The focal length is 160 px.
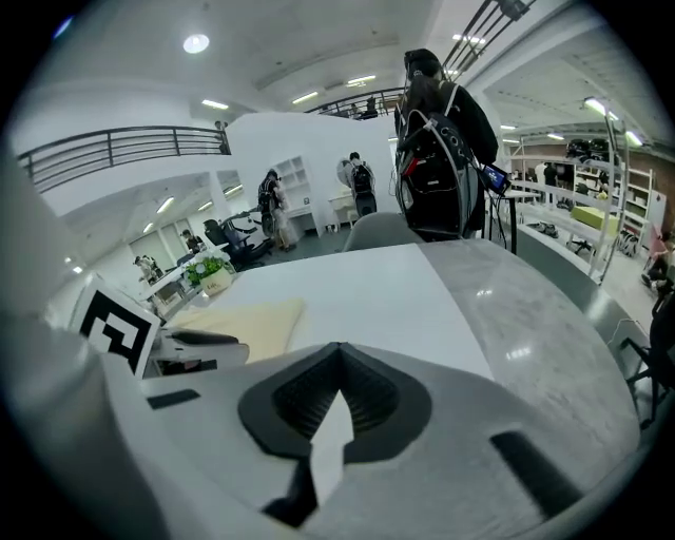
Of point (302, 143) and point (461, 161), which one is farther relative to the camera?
point (302, 143)

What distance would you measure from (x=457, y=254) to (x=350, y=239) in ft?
1.628

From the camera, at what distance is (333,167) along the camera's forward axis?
3319mm

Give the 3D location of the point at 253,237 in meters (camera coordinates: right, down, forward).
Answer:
(-2.014, -0.642, 3.471)

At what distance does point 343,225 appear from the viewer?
392.2cm

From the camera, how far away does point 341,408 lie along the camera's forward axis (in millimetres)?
159

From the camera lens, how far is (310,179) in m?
3.446

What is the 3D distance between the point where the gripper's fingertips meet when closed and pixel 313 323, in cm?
21.7

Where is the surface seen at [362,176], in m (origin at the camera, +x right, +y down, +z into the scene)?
(0.363, -1.384, 2.294)

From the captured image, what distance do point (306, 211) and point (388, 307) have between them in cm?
360.0

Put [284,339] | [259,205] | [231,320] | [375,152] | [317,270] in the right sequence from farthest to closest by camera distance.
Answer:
1. [375,152]
2. [259,205]
3. [317,270]
4. [231,320]
5. [284,339]

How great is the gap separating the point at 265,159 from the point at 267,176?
4.305 feet

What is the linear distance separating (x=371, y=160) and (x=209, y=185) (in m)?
4.015

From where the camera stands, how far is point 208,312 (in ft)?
1.406

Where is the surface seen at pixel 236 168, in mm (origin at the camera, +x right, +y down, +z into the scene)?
(-2900, -2748, 3654)

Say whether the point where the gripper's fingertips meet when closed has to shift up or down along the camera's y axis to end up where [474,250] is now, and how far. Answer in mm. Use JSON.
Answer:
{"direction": "up", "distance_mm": 95}

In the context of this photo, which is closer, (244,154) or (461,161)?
(461,161)

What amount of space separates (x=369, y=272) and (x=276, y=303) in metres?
0.261

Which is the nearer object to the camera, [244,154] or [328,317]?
[328,317]

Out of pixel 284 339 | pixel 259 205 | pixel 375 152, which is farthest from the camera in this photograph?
pixel 375 152

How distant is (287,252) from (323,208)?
4.695 feet

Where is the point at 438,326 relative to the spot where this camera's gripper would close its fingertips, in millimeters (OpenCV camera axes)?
(168, 47, 119)

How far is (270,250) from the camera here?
369.4 cm

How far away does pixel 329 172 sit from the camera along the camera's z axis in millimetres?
3383

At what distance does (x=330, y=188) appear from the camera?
3537mm

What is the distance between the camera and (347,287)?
38.9cm

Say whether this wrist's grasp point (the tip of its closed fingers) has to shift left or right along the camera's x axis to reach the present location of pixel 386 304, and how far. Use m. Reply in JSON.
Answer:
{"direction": "right", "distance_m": 0.101}
